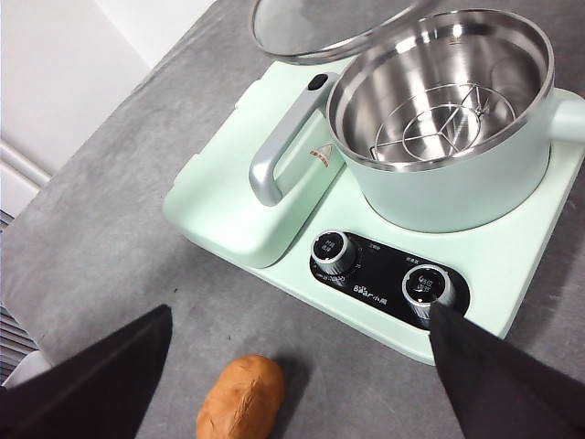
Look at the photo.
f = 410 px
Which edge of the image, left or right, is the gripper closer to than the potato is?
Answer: right
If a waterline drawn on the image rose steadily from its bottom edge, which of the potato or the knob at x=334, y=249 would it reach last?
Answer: the knob
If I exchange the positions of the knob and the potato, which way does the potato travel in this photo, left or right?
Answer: right
